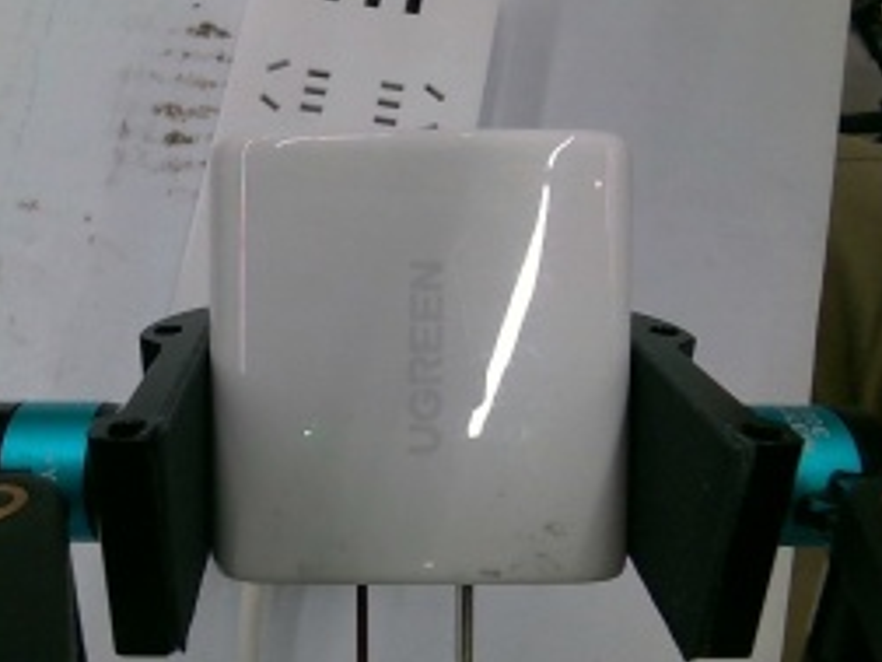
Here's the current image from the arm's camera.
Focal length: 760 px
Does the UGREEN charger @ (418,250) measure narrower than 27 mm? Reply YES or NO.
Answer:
NO
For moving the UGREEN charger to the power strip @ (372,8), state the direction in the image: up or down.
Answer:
up
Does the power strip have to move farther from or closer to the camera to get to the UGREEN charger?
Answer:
closer
